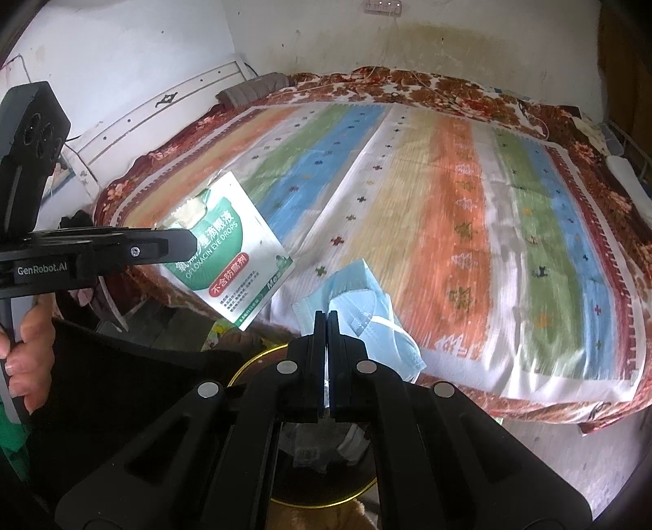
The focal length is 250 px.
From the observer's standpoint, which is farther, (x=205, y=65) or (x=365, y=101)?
(x=205, y=65)

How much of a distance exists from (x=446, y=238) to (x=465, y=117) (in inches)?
26.93

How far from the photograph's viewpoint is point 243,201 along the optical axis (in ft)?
0.514

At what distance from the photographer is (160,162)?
2.487 feet

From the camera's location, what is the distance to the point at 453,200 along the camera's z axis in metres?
0.422

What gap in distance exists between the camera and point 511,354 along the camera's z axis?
240mm

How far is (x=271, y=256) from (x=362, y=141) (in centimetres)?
55.1

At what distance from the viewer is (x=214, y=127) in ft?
3.061

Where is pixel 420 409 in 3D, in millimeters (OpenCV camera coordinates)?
(30, 47, 63)

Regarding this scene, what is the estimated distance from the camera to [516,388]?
22.5cm

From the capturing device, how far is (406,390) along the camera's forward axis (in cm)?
6.5

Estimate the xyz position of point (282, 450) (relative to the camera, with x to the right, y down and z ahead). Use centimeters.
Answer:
(-7.5, 34.9, 35.2)

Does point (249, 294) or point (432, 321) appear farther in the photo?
point (432, 321)

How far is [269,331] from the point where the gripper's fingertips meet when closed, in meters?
0.314

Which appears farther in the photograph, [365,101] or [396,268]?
[365,101]

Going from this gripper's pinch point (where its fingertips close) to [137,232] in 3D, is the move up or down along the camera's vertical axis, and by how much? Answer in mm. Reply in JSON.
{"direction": "up", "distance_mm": 50}

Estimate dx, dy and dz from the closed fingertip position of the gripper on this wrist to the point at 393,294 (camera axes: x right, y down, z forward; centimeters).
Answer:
(8.8, 1.1, 18.3)

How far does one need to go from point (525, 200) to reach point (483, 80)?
892 mm

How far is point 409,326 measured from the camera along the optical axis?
29.0cm

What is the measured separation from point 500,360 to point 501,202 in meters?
0.323

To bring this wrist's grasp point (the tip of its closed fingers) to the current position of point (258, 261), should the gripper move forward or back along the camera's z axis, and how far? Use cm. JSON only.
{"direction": "forward", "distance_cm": 5.0}

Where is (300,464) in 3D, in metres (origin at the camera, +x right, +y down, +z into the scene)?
(-0.037, 0.338, 0.307)

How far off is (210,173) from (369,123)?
500 mm

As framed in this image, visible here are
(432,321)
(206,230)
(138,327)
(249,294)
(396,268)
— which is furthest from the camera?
(138,327)

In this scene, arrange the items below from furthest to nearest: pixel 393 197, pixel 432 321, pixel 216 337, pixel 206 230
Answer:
pixel 216 337 → pixel 393 197 → pixel 432 321 → pixel 206 230

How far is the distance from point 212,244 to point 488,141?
79.5 centimetres

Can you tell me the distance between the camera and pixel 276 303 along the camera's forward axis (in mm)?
352
